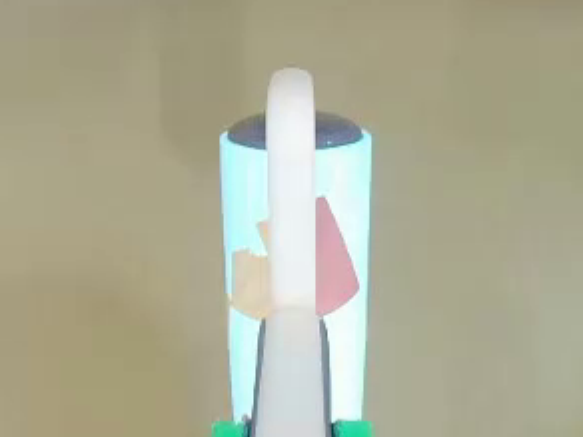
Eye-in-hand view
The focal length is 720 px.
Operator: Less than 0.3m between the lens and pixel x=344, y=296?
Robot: yes
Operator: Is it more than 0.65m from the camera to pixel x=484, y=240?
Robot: no
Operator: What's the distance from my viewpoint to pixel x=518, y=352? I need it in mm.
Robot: 489mm
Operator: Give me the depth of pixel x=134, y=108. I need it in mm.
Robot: 392mm
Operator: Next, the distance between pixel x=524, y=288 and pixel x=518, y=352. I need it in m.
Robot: 0.047m
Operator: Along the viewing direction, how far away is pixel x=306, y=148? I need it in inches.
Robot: 6.2in
